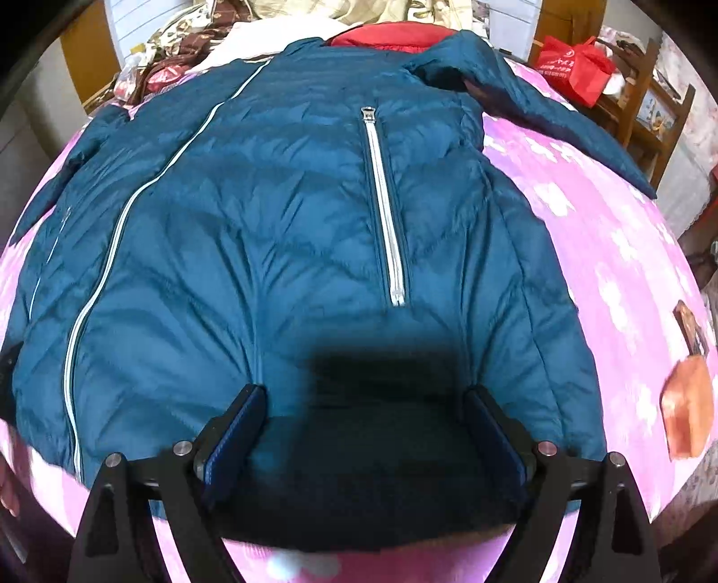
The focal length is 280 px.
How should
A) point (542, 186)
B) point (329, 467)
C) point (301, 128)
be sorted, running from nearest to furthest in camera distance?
point (329, 467) → point (301, 128) → point (542, 186)

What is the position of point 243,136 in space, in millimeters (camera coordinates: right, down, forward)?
(-88, -136, 160)

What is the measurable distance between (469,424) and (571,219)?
19.9 centimetres

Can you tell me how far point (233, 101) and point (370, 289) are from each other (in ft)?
1.008

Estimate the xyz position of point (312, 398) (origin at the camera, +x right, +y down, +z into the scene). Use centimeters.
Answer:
(-2.0, 3.2, 10.5)

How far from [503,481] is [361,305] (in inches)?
3.34

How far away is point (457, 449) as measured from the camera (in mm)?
90

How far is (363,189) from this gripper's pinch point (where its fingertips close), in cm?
10.4

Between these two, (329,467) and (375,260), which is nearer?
(329,467)

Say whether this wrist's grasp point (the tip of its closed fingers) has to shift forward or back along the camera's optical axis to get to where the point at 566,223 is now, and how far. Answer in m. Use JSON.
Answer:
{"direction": "forward", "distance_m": 0.041}

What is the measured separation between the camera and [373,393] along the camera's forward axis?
0.106 m

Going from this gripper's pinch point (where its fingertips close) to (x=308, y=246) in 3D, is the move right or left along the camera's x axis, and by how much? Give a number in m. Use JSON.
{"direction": "left", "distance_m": 0.025}

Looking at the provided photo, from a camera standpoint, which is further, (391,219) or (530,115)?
(530,115)

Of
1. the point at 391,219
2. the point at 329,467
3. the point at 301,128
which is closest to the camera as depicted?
the point at 329,467

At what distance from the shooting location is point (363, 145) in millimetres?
149

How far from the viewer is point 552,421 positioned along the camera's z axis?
87 millimetres

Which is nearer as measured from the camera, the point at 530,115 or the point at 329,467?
the point at 329,467

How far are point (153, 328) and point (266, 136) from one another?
0.147 m

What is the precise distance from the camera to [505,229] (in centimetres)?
11.5

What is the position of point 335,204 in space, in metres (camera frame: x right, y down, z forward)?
(-0.013, -0.057, 0.130)

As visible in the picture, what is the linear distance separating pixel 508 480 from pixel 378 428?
0.052 m

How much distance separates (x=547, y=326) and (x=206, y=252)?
159 millimetres

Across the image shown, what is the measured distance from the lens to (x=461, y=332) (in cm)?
11.0

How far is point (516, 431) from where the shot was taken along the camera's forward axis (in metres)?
0.073

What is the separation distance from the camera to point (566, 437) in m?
0.084

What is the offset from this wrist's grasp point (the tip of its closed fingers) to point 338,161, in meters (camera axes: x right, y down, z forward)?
(-0.015, -0.128, 0.014)

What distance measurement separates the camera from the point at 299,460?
86 mm
